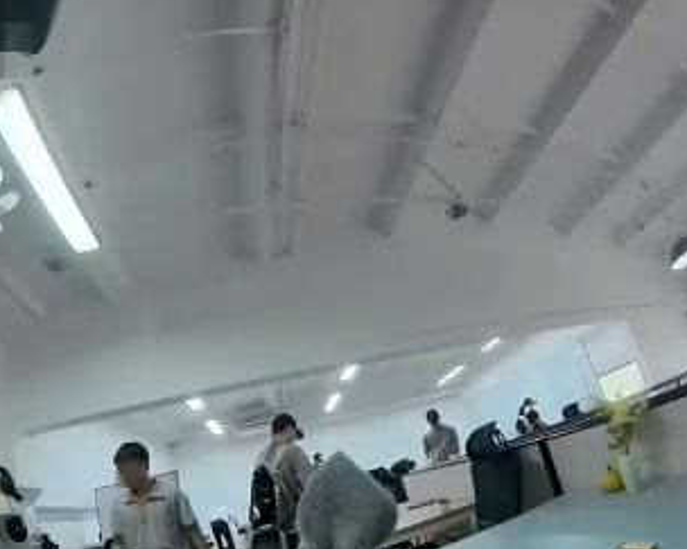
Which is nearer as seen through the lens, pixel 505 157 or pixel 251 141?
pixel 251 141

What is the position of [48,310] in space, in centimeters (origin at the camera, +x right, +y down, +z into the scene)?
(-289.6, 15.4, 280.0)

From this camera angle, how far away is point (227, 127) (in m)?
2.462

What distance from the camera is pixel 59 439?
9.270 feet

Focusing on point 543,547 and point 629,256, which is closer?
point 543,547

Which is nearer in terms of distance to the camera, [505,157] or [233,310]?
[233,310]

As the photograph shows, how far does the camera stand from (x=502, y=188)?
3914mm

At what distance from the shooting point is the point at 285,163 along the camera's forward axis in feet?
8.543

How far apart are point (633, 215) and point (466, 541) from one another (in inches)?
218.07

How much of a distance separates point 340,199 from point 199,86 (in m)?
1.639

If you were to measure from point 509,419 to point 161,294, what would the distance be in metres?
5.203

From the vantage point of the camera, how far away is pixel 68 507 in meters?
2.503

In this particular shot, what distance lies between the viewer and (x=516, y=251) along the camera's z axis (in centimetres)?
422.6

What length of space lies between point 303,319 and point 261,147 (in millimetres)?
1512

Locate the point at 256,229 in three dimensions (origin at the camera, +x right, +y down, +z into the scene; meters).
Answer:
(-0.769, -0.421, 3.118)

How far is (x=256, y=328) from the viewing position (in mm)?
3047

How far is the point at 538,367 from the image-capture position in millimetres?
5145

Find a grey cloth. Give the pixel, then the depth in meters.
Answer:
(337,502), 0.083 meters
